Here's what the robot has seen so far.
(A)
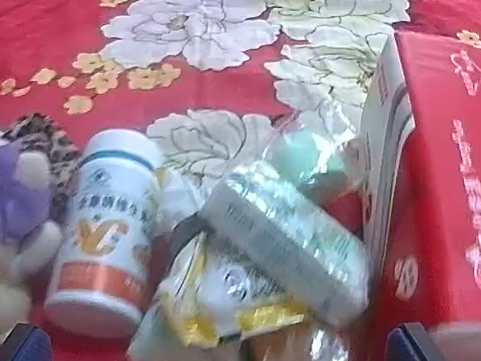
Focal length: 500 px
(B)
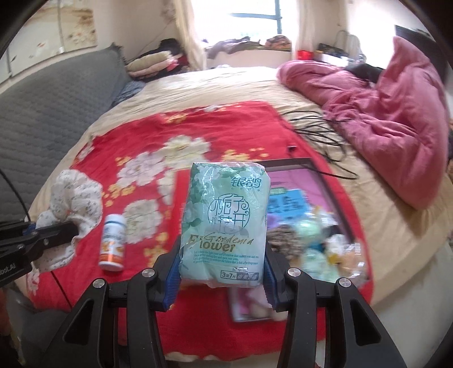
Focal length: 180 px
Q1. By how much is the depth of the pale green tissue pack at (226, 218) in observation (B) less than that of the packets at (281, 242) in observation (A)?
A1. 9.8 centimeters

